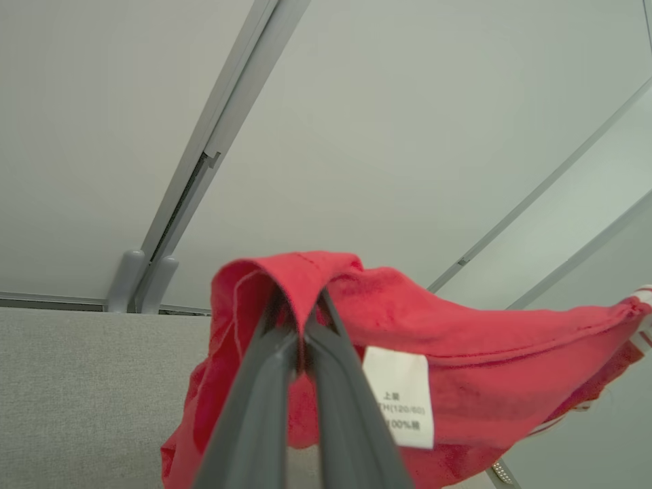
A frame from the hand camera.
The depth of pixel (153, 345) is 0.381 m.
Of pixel (11, 139) and pixel (492, 249), the more distant from the viewpoint is pixel (492, 249).
Relative to pixel (378, 38), pixel (447, 282) is further back by 0.678 m.
In camera coordinates, pixel (478, 282) has a depth of 1.199 m.
Pixel (496, 284) sits 1.168 m from the camera.
